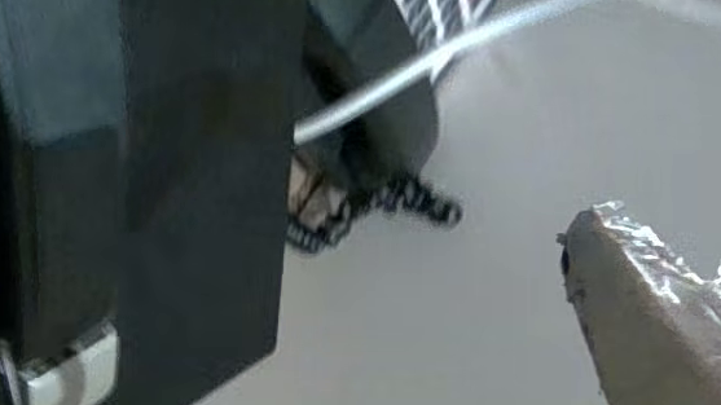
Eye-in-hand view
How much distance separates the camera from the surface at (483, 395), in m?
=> approx. 0.447 m
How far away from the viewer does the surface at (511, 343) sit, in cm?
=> approx. 45.4 cm
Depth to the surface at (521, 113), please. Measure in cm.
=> approx. 50.6 cm
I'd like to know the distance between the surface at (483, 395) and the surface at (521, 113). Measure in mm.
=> approx. 164 mm
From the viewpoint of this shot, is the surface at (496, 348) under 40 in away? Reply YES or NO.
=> YES
